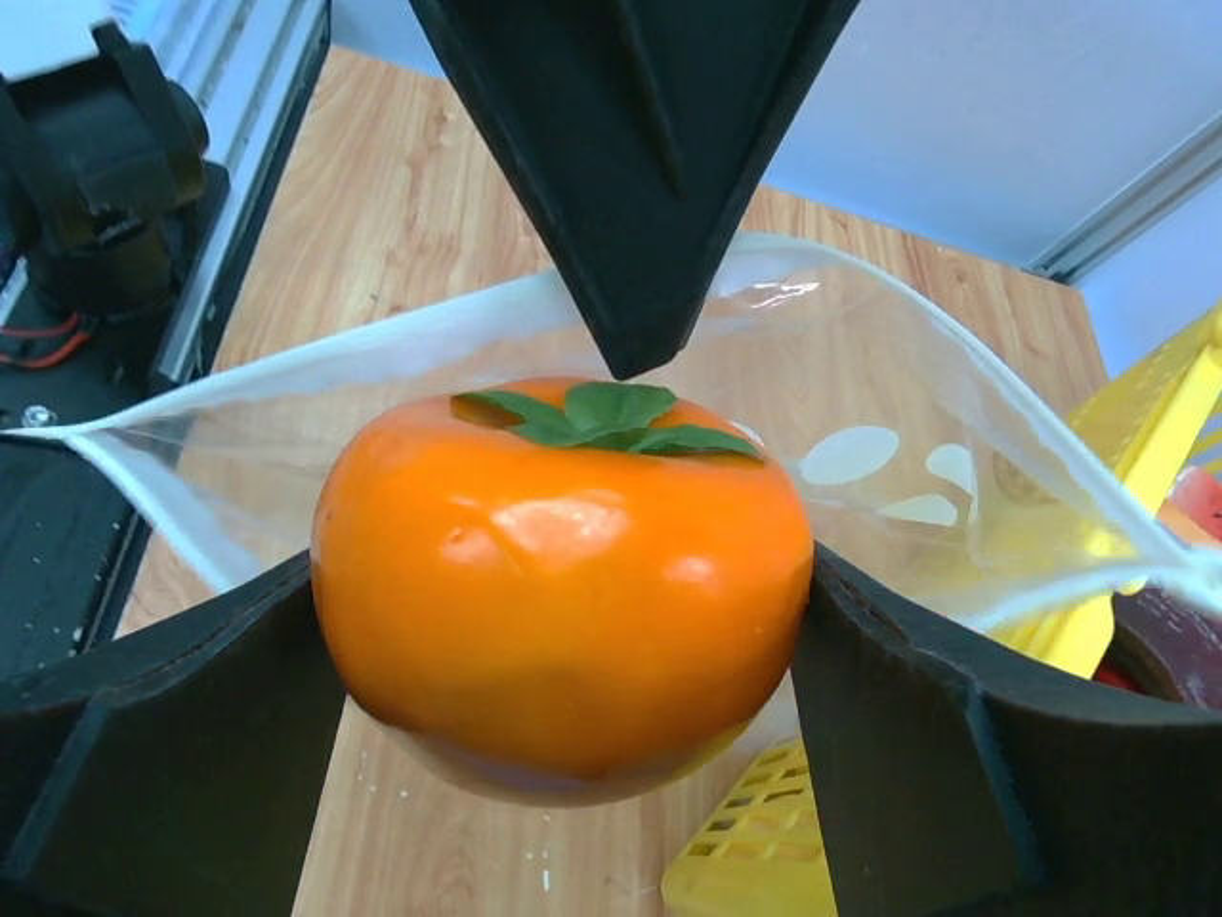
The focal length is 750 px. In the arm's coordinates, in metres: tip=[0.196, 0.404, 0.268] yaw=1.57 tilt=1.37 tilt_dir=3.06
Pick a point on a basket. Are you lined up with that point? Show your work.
Basket: at (753, 864)
Spot straight below the gripper: (573, 551)
Offset right in the picture: about 0.121 m
Offset up in the picture: about -0.059 m
Picture right, in the arm's axes = (cos(yaw), sin(yaw)) = (cos(1.57), sin(1.57)) = (0.001, 1.000)
Picture up, in the arm's axes = (-sin(yaw), cos(yaw)) = (-1.000, 0.001)
Move = offset right * picture right + offset up * picture up = 0.121 * (0.001, 1.000) + (-0.059) * (-1.000, 0.001) = (0.059, 0.121) m
New position = tip + move = (0.196, 0.404) + (0.059, 0.121) = (0.255, 0.525) m
Length of the move = sqrt(0.059^2 + 0.121^2) = 0.135 m
Lined up (within 0.02 m)? 0.135 >= 0.02, so no
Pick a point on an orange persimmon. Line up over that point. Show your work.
Orange persimmon: at (562, 564)
Spot straight below the gripper: (573, 551)
Offset right in the picture: about -0.019 m
Offset up in the picture: about -0.023 m
Picture right, in the arm's axes = (cos(yaw), sin(yaw)) = (cos(1.57), sin(1.57)) = (0.001, 1.000)
Picture up, in the arm's axes = (-sin(yaw), cos(yaw)) = (-1.000, 0.001)
Move = offset right * picture right + offset up * picture up = -0.019 * (0.001, 1.000) + (-0.023) * (-1.000, 0.001) = (0.023, -0.019) m
New position = tip + move = (0.196, 0.404) + (0.023, -0.019) = (0.219, 0.385) m
Length of the move = sqrt(0.023^2 + (-0.019)^2) = 0.030 m
Lined up before moving (within 0.02 m)? 0.030 >= 0.02, so no
